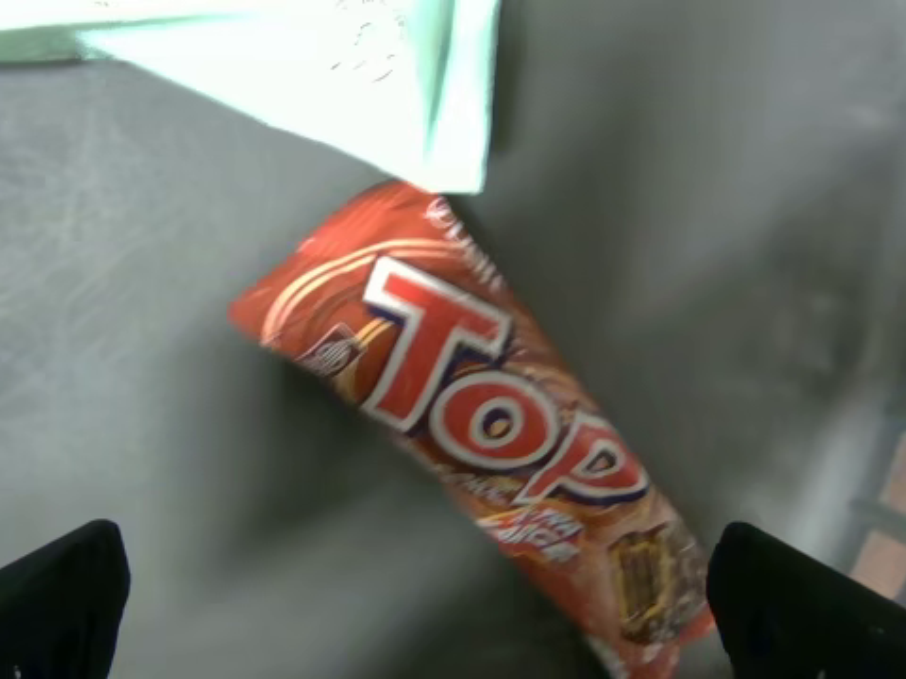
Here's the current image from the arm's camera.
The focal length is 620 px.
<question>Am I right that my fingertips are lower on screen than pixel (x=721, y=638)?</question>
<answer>no</answer>
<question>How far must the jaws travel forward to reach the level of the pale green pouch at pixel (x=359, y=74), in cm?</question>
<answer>4</answer>
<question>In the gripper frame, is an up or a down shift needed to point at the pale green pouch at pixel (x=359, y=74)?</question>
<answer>up</answer>
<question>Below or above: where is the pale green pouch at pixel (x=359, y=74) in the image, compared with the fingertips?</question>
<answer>above</answer>
